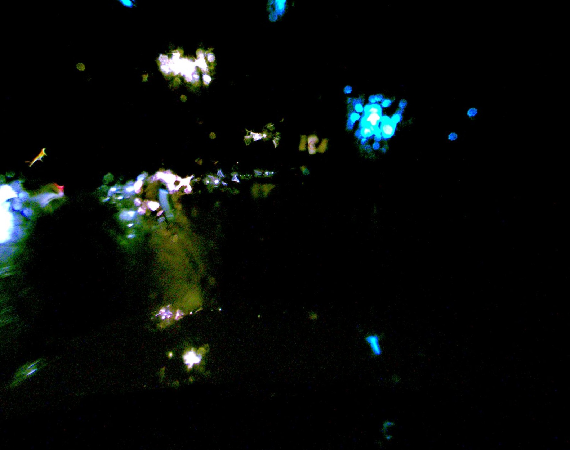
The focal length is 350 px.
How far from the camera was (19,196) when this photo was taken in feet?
58.2

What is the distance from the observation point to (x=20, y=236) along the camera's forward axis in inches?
347

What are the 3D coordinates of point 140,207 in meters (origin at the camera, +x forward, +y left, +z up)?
(17.05, 7.19, 0.81)

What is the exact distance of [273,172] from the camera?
68362 millimetres

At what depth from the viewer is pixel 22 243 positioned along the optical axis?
7948 millimetres

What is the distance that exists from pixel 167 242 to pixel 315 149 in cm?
1592

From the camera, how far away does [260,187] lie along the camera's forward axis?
6861 centimetres

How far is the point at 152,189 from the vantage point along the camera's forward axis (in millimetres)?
27588

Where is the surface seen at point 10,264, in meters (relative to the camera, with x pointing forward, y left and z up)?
(6.35, 5.05, -0.72)

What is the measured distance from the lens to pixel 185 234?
9.26m

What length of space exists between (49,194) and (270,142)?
50.4 m

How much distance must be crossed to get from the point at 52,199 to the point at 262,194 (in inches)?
1947

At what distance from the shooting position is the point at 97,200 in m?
16.7

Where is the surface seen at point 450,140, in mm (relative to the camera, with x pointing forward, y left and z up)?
(5872, -2765, 1389)

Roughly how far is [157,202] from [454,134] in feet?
52.6

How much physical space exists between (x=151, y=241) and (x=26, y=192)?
14992 millimetres

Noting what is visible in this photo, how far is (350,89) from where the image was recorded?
7812 mm
